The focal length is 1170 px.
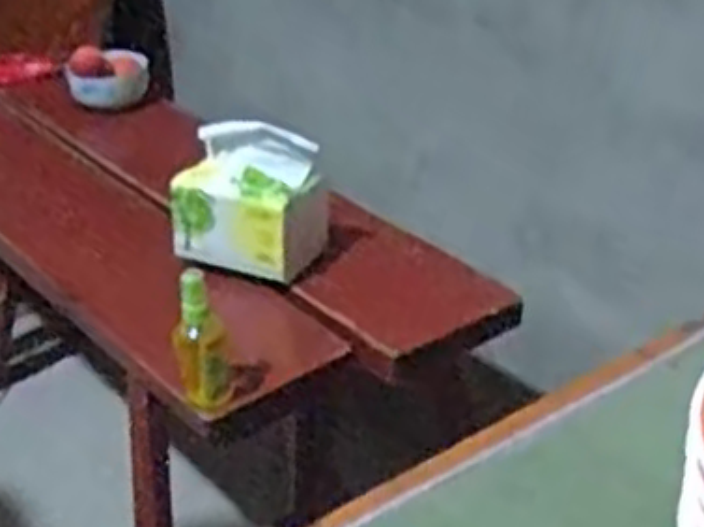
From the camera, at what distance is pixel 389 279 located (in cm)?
116.2

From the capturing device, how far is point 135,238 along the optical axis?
161.7cm

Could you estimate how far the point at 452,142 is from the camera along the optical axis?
55.83 inches

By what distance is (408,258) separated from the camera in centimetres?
119.8

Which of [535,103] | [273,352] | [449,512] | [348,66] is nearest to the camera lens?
[449,512]

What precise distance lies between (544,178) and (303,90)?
453 mm

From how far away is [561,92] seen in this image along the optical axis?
1230mm

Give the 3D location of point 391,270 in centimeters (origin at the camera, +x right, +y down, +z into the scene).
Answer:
(3.9, 0.7, 117.7)

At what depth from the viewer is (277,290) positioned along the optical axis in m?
1.144

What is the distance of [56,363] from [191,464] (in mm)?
700

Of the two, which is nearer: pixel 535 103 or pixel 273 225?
pixel 273 225

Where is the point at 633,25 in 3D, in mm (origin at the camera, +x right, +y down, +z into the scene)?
(263, -222, 1117)

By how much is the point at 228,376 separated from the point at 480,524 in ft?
1.569

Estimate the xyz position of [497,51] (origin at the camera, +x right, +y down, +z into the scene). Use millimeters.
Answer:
(157, -227, 1283)

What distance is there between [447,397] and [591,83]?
34.7 cm

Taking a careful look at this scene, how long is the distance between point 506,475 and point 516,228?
31.29 inches

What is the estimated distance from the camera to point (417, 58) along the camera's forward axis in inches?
55.54

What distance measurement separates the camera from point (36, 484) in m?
1.818

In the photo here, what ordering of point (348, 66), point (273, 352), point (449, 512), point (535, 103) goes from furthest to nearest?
point (348, 66)
point (535, 103)
point (273, 352)
point (449, 512)

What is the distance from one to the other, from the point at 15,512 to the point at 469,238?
0.712m

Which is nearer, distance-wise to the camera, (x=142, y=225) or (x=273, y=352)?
(x=273, y=352)

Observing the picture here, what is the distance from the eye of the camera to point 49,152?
1.597 metres

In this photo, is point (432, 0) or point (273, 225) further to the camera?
point (432, 0)
